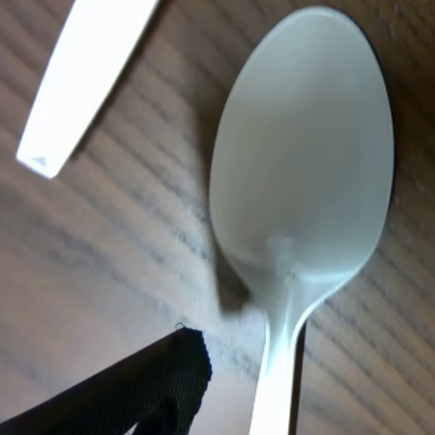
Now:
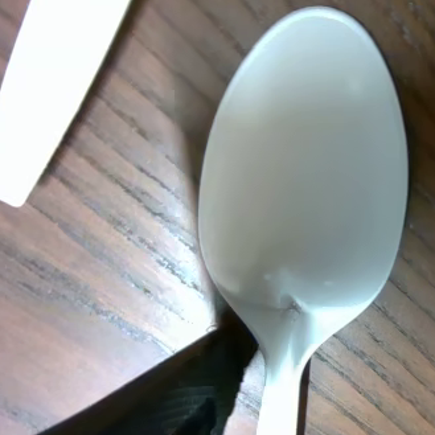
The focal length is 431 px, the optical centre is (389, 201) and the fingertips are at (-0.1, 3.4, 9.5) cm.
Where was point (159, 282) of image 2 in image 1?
[172, 251]
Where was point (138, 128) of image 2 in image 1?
[160, 112]
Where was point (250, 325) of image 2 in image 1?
[252, 290]
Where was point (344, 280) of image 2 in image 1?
[335, 249]
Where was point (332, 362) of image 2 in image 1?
[326, 328]
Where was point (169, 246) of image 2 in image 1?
[182, 218]
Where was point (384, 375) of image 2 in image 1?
[372, 343]
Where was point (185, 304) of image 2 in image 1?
[194, 272]
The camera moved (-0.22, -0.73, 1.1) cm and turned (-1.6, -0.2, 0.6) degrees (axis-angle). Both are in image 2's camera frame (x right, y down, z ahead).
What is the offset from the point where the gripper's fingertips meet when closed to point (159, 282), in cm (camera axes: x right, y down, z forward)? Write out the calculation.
Same point in image 1: (172, 251)
Lens distortion: small
Without the rotation = (172, 251) rotated by (1.6, 0.2, -0.6) degrees = (175, 241)
Parallax in y = 241 - 282 = -41 px
Pixels from centre = 241 - 201 = 40 px
Depth = (focal length * move down - pixels from centre * move ahead) / parallax = (431 * (-0.73) - 40 * 1.1) / (-41) = (-314.63 - 44) / (-41) = -358.63 / (-41) = 8.7 cm
Right of the camera = (x - centre x) * depth / focal length = (159 - 389) * 8.7 / 431 = -4.6 cm
Down from the camera = (y - centre y) * depth / focal length = (282 - 201) * 8.7 / 431 = 1.6 cm
Offset = (right, down, depth) - fingertips = (-4.6, 1.6, 8.7) - (-0.1, 3.4, 9.5) = (-4.5, -1.8, -0.8) cm
Would closing now pinch that exact spot? no
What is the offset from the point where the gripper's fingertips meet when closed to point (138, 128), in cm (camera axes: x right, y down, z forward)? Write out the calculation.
Same point in image 1: (160, 112)
Lens distortion: small
Without the rotation = (160, 112) rotated by (1.6, 0.2, -0.6) degrees = (160, 102)
Parallax in y = 102 - 128 = -26 px
Pixels from centre = 102 - 201 = -99 px
Depth = (focal length * move down - pixels from centre * move ahead) / parallax = (431 * (-0.73) - (-99) * 1.1) / (-26) = (-314.63 - (-108.9)) / (-26) = -205.73 / (-26) = 7.9 cm
Right of the camera = (x - centre x) * depth / focal length = (138 - 389) * 7.9 / 431 = -4.6 cm
Down from the camera = (y - centre y) * depth / focal length = (128 - 201) * 7.9 / 431 = -1.3 cm
Offset = (right, down, depth) - fingertips = (-4.6, -1.3, 7.9) - (-0.1, 3.4, 9.5) = (-4.5, -4.7, -1.6) cm
Would closing now pinch that exact spot? no
